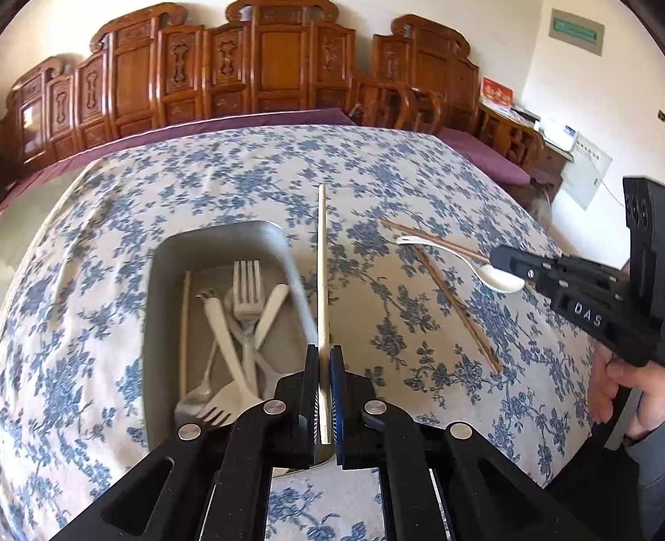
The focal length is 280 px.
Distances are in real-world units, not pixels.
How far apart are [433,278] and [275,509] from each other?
10.83 inches

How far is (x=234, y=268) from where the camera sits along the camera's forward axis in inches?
9.58

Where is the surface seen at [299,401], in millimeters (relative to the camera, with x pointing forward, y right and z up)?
(82, -11, -43)

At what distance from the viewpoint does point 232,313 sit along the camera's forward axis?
9.23 inches

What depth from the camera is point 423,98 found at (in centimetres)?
80.7

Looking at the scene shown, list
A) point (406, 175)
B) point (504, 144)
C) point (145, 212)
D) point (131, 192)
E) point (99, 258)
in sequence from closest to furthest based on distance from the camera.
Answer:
1. point (99, 258)
2. point (145, 212)
3. point (131, 192)
4. point (406, 175)
5. point (504, 144)

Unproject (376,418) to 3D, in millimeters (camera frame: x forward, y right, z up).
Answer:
(73, 13, -44)

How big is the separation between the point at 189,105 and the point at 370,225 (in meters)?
1.158

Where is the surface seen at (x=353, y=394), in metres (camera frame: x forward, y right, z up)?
(0.087, 0.007, -0.042)

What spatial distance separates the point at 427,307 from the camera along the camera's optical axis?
0.885 ft

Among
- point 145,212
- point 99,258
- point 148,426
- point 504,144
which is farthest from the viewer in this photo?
point 504,144

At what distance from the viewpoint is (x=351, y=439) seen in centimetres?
6.9

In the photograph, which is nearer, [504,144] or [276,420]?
[276,420]

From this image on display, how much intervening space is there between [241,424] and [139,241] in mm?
322

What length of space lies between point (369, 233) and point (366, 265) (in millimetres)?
58

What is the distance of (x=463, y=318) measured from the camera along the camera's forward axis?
0.264 m

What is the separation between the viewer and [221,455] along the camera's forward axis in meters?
0.061

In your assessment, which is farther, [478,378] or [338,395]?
[478,378]

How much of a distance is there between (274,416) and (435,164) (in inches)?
24.30

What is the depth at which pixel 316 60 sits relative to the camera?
3.306ft

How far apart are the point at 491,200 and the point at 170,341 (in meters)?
0.584

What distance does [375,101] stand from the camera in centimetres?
90.9

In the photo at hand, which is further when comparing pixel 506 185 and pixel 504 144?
pixel 504 144
